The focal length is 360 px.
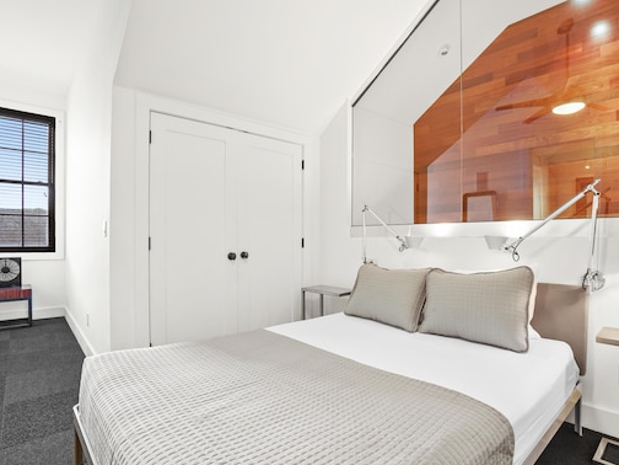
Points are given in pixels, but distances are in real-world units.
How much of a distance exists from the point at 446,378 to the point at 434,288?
2.68ft

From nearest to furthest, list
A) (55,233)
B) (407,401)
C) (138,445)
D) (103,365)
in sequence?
(138,445) < (407,401) < (103,365) < (55,233)

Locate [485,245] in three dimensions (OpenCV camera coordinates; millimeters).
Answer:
(1243, 91, 2424)

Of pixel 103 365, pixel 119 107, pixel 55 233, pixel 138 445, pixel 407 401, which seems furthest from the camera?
pixel 55 233

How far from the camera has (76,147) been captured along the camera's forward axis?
410 cm

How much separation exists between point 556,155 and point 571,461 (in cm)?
171

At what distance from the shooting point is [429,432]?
1030mm

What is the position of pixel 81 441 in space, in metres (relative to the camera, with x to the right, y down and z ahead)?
(-0.98, 0.90, 1.62)

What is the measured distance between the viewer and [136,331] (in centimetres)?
272

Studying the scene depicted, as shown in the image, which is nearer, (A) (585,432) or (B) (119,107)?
(A) (585,432)

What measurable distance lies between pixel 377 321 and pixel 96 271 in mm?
2318

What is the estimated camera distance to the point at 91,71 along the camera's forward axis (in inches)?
135

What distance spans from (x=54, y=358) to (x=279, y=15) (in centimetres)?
346

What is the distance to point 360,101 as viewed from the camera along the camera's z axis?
345cm

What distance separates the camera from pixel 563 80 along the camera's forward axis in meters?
2.14

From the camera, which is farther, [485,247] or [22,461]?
[485,247]

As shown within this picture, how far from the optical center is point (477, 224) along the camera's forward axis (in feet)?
8.21

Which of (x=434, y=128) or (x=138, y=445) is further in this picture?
(x=434, y=128)

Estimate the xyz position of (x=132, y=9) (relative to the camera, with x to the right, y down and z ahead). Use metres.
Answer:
(-1.07, -1.36, 2.32)

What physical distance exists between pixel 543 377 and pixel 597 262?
890 millimetres

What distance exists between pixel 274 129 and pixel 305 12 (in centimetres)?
109

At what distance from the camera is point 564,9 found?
217 centimetres

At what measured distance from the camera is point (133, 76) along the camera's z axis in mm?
2650
